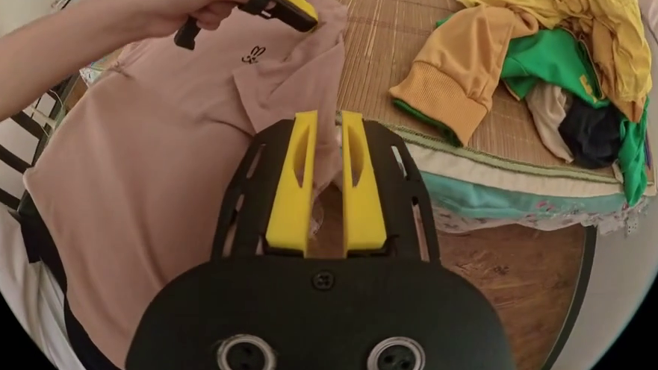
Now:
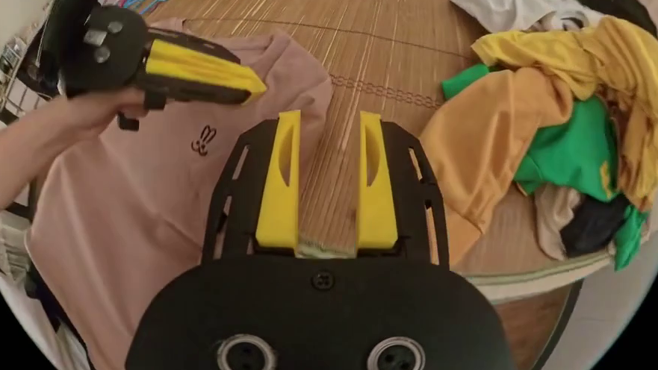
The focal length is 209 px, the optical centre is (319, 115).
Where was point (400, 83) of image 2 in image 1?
[405, 22]
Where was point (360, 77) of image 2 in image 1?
[375, 18]
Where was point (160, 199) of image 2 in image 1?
[207, 102]
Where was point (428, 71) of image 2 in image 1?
[425, 17]
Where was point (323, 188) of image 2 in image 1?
[356, 79]
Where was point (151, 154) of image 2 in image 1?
[198, 73]
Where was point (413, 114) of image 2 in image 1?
[417, 39]
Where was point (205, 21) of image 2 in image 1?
out of view
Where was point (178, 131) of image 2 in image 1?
[227, 54]
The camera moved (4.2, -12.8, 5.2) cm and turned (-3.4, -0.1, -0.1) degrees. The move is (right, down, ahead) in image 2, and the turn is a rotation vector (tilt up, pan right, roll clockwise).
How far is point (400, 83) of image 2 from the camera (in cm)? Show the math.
In image 1: (405, 22)
Lens distortion: too large to triangulate
Depth: about 24.0 cm
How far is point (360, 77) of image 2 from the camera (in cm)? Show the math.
In image 1: (375, 18)
Lens distortion: too large to triangulate
Depth: about 24.8 cm
